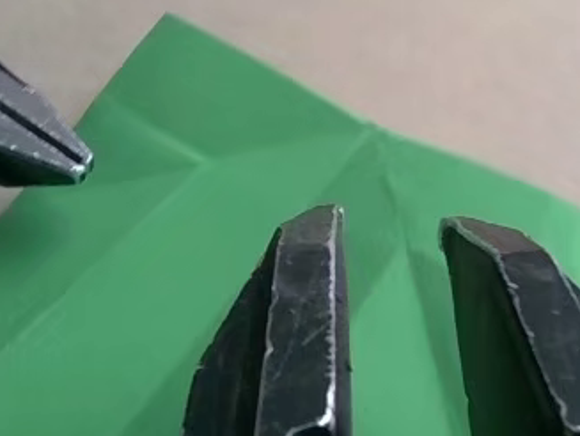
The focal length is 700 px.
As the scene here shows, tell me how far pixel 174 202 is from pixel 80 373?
0.045 meters

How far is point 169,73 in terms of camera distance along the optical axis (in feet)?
0.656

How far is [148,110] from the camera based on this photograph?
0.640 ft

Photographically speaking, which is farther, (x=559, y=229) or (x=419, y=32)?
(x=419, y=32)

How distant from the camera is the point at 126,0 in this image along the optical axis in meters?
0.222

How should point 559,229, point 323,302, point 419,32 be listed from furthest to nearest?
point 419,32 > point 559,229 > point 323,302

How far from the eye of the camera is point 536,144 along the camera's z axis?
0.150 m

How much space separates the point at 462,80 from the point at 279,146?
4.9 cm

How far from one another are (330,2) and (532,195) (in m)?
0.085

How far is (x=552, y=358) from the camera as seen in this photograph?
0.215 ft

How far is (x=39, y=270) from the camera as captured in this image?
176 millimetres

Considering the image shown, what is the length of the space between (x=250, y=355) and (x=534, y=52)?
4.87 inches

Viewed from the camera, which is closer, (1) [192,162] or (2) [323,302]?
(2) [323,302]

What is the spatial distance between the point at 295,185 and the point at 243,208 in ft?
0.045

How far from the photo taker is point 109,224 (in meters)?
0.179

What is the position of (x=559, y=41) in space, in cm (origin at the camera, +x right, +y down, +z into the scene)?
(6.5, -4.3, 16.1)

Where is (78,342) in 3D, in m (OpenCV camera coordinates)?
(-0.047, 0.028, 0.164)

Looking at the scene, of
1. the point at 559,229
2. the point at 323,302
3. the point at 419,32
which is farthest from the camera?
the point at 419,32

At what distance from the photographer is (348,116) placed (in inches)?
6.86

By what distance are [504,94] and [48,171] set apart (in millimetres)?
108

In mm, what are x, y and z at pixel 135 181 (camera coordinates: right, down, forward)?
(-40, -10, 184)

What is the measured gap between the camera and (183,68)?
200 mm

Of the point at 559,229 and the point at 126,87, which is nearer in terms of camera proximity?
the point at 559,229
